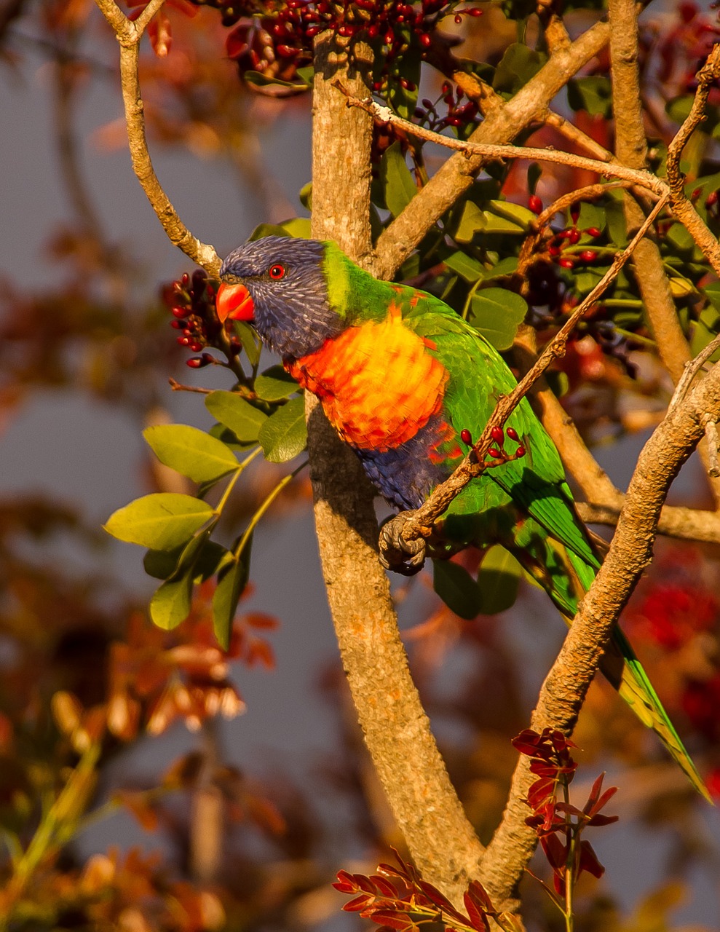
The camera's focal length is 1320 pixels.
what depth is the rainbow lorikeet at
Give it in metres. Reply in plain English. About 0.549 meters.
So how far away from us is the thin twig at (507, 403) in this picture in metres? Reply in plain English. It's about 0.416 meters away.
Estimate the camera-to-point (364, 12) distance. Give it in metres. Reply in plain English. Close to 0.487 meters.
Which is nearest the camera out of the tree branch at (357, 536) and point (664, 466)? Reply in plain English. Point (664, 466) sits closer.
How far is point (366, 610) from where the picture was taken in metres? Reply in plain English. 0.501 meters, roughly.
